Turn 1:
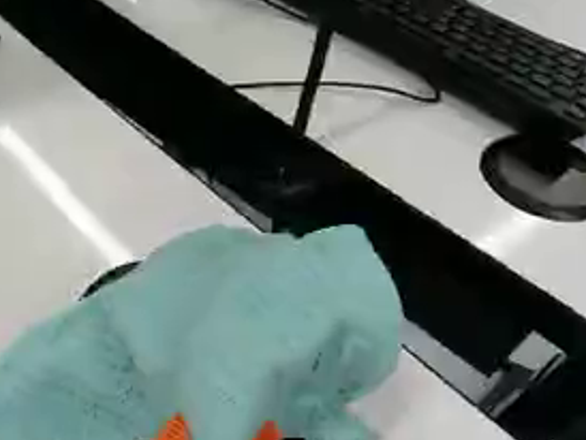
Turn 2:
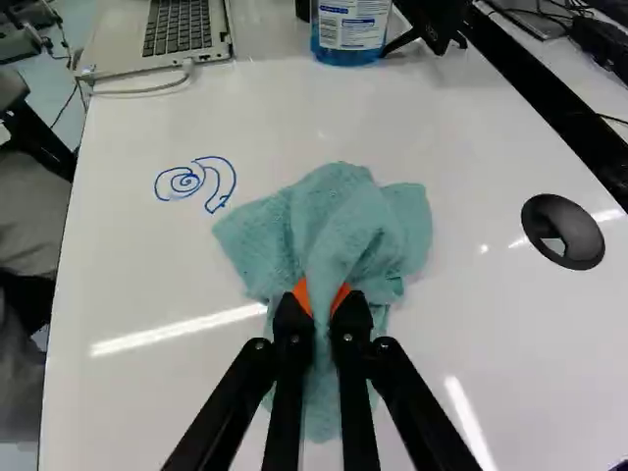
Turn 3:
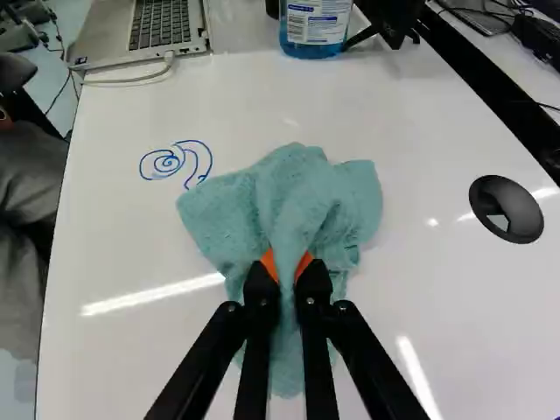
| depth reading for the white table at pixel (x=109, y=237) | 21.2 cm |
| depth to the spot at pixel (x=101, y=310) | 18.4 cm |
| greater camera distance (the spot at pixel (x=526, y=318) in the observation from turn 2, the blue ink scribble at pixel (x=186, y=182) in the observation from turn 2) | the blue ink scribble at pixel (x=186, y=182) in the observation from turn 2 |
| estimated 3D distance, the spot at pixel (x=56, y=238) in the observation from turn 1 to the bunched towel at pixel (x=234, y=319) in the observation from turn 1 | 19.3 cm |
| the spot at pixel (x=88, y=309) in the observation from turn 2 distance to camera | 19.5 cm |
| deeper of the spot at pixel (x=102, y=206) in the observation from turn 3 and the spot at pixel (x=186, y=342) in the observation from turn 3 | the spot at pixel (x=102, y=206) in the observation from turn 3 |
